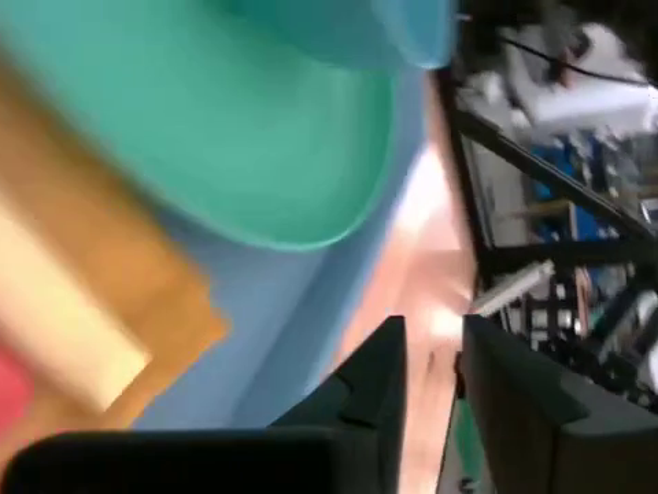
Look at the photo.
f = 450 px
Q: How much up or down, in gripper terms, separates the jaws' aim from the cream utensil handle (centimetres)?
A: up by 1.0 centimetres
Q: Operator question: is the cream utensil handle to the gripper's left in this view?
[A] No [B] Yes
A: [B]
